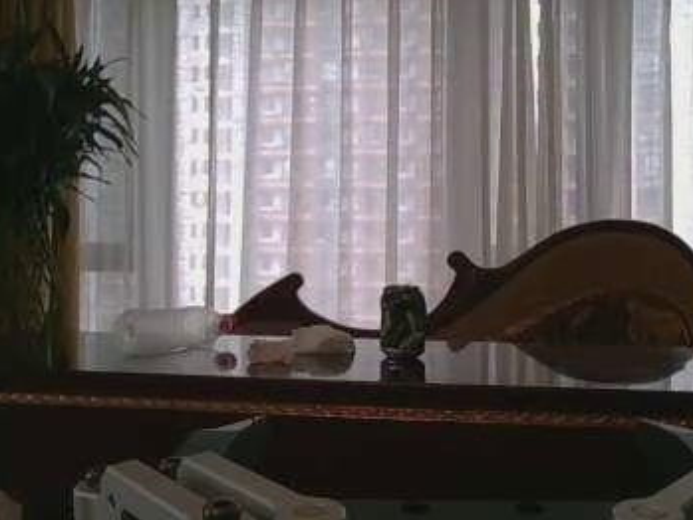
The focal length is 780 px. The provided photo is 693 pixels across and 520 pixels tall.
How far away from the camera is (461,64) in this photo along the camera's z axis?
307.4cm

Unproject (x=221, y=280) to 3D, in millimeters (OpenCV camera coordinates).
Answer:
(-512, 86, 3294)

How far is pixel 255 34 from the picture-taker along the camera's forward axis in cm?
326.7

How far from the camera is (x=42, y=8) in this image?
3309 millimetres

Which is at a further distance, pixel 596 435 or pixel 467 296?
pixel 467 296

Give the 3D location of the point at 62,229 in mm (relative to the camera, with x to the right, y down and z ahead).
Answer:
(-1020, -113, 2905)

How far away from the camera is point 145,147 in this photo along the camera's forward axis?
339.9 centimetres

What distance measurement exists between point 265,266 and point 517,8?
57.48 inches

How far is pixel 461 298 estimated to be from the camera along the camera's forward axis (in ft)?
8.159

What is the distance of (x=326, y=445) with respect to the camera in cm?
86.6

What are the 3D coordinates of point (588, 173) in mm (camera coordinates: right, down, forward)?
(955, -341, 2980)

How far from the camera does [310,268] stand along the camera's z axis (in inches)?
125.86

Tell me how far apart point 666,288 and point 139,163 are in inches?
87.34

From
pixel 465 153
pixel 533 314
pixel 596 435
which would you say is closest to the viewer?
pixel 596 435

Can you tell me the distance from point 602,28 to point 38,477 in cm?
271.3

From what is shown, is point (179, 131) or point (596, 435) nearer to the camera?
point (596, 435)

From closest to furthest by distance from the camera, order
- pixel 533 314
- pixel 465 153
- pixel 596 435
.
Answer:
pixel 596 435, pixel 533 314, pixel 465 153

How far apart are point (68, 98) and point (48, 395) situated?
6.253 ft

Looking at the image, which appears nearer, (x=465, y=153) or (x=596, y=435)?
(x=596, y=435)

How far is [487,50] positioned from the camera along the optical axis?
3052 millimetres

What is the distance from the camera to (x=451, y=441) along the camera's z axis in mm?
836

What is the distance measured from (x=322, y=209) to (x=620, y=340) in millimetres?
1460

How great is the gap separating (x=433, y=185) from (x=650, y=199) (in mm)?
849
